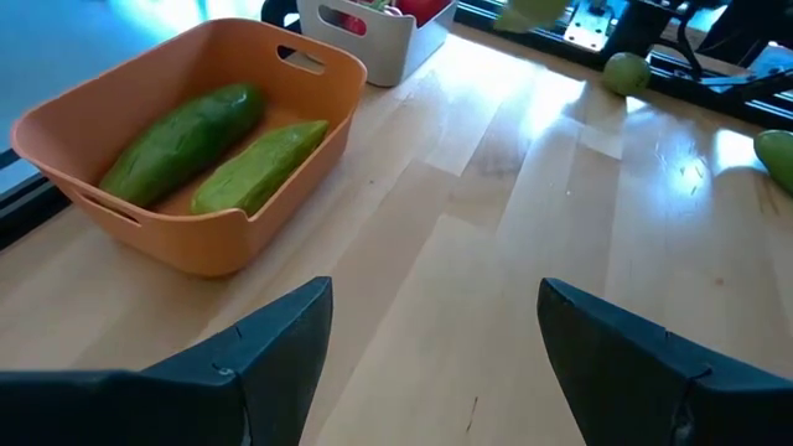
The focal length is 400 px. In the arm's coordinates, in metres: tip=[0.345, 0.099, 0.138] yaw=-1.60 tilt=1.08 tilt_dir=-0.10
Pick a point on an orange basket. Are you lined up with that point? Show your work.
Orange basket: at (72, 134)
Spot straight below the gripper: (383, 441)
Offset right in the image: about -0.212 m
Offset up in the image: about 0.154 m
Image right, in the arm's axes = (cos(yaw), sin(yaw)) = (cos(-1.60), sin(-1.60)) = (-0.029, -1.000)
Image up, in the arm's axes = (-sin(yaw), cos(yaw)) = (1.000, -0.029)
Move = offset right * image right + offset up * image up = -0.212 * (-0.029, -1.000) + 0.154 * (1.000, -0.029) = (0.160, 0.208) m
Goal = tip + move = (0.345, 0.099) + (0.160, 0.208) = (0.505, 0.307) m
Distance to move = sqrt(0.160^2 + 0.208^2) = 0.262 m
Lined up (within 0.02 m)? 0.262 >= 0.02, so no
